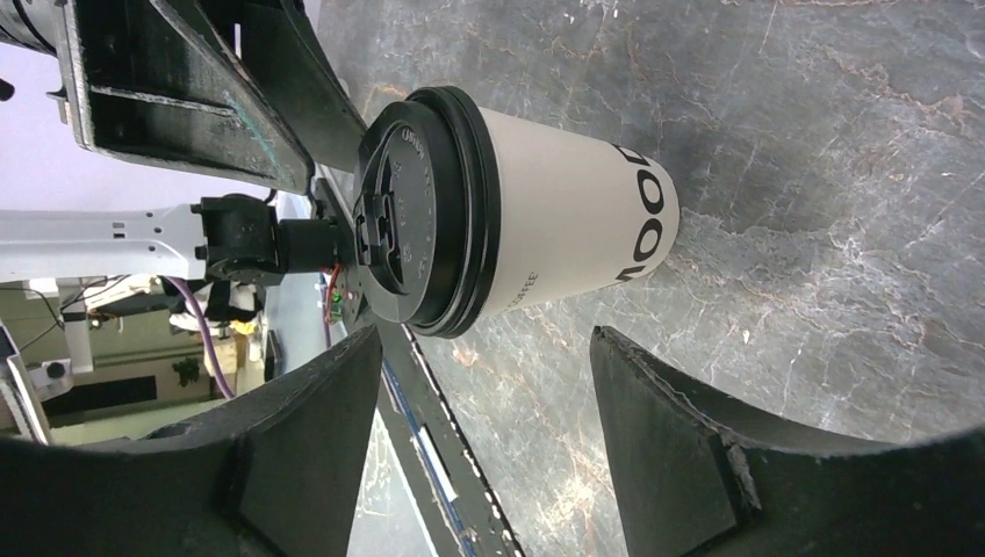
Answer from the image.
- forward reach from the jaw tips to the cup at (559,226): 4 centimeters
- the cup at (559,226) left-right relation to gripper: right
